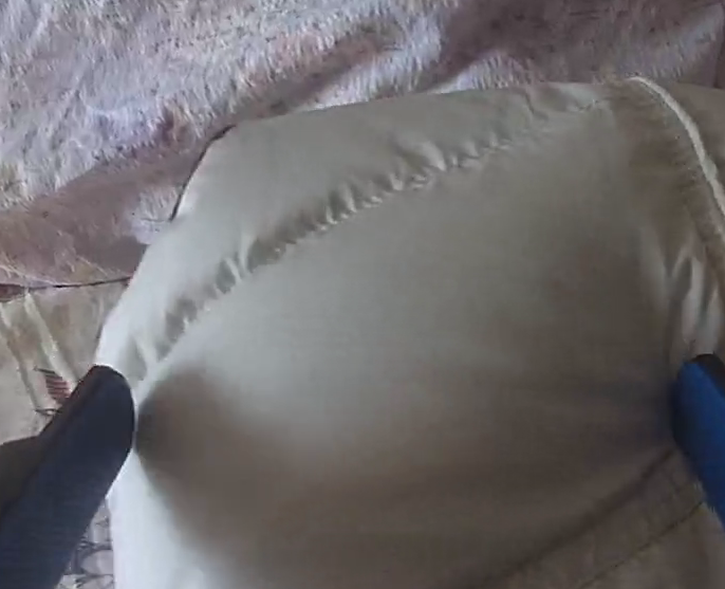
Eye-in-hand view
The range from the camera to the point at (560, 403) is 0.100 meters.
Measured point to point, the point at (469, 516) and the point at (490, 234) are 0.046 meters apart.
Relative to the camera, the point at (401, 225) sits at a depth of 0.109 meters.
The point at (469, 516) sits 0.094 meters from the camera.
The point at (560, 403) lies at a distance from the point at (379, 463) of about 0.030 meters.
